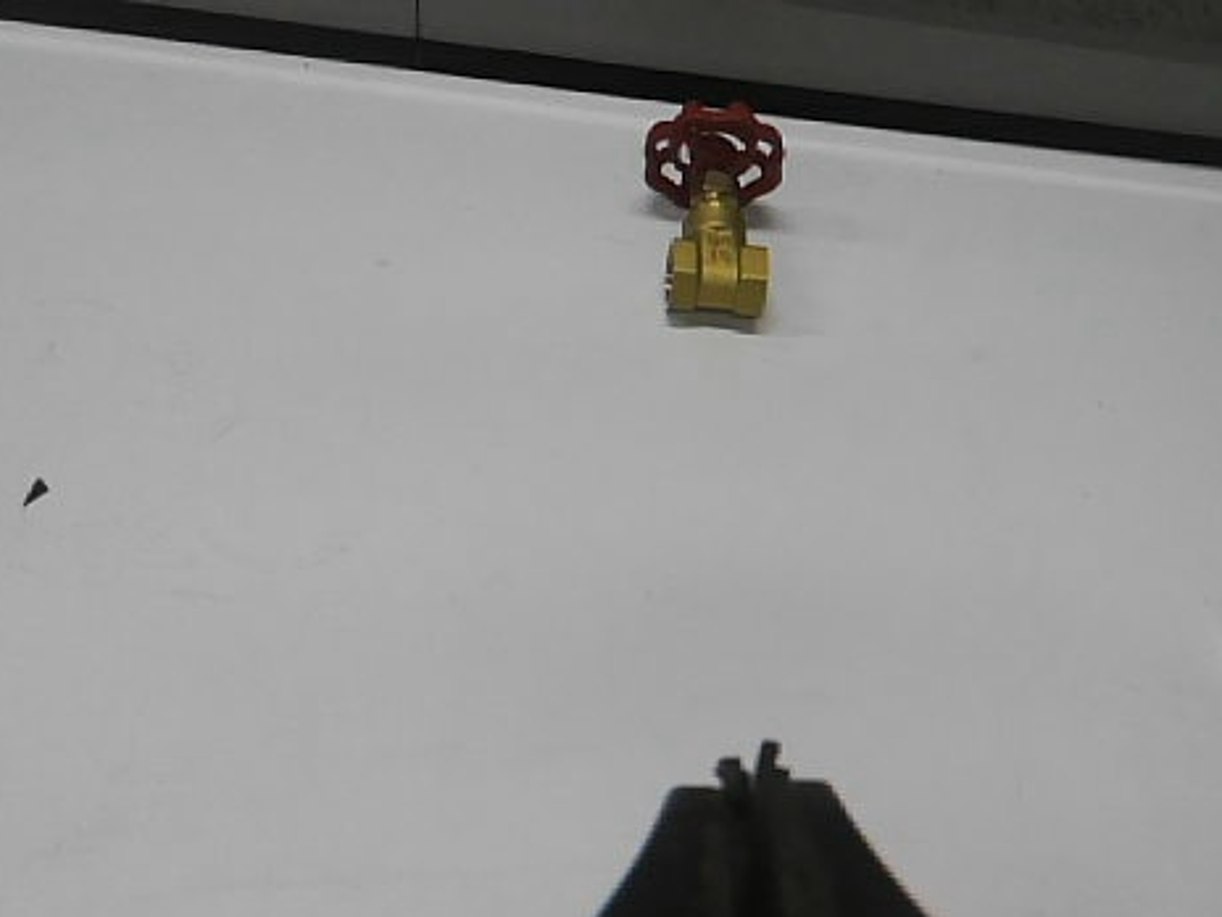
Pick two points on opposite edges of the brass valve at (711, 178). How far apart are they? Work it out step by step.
Physical size ≈ 7.4 cm
Opposite edges: (698, 309), (719, 108)
Size in the image = √((719 − 698)² + (309 − 108)²) = 202 px
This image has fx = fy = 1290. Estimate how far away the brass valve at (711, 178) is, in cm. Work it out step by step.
Distance = focal length × physical size ÷ size in the image = 1290 × 7.4 ÷ 202 = 47.3 cm
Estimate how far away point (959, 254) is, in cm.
51.3
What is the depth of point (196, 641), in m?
0.352
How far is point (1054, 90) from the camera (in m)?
0.560
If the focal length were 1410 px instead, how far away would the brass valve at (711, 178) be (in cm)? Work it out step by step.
Distance = focal length × physical size ÷ size in the image = 1410 × 7.4 ÷ 202 = 51.7 cm
